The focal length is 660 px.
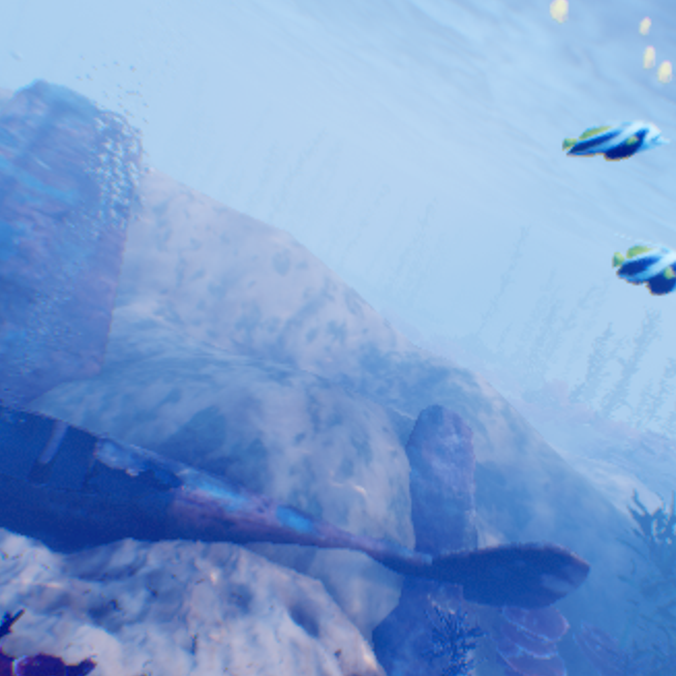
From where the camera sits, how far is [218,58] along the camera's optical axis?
85.0 meters

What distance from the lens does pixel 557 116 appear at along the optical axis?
30930 millimetres

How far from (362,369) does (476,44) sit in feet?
67.4

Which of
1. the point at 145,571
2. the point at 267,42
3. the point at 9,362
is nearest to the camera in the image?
the point at 145,571

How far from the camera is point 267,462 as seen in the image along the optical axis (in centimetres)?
781

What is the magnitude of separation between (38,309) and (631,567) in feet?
31.6

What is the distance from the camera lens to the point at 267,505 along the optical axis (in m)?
7.45

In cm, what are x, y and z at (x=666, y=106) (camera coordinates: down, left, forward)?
(-806, -1162, 2256)

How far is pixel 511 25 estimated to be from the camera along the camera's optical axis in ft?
78.8

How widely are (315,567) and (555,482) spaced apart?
5.73 meters

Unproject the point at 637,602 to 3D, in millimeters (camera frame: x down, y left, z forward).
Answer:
(4315, -4871, 9734)

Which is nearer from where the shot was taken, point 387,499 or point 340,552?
point 340,552

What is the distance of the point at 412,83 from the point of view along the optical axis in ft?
135

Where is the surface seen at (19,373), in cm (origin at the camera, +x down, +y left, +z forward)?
(51, 378, 885)

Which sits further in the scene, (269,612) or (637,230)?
(637,230)

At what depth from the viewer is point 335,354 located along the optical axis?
1282 centimetres

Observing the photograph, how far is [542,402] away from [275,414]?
2253 cm

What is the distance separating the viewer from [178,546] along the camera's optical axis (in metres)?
7.04

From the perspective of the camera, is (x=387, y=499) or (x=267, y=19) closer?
(x=387, y=499)

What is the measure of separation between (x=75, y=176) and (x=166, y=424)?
465 cm

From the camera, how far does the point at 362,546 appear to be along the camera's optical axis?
762 centimetres

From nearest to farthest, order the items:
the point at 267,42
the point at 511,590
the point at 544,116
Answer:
1. the point at 511,590
2. the point at 544,116
3. the point at 267,42

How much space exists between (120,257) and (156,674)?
6.84 metres
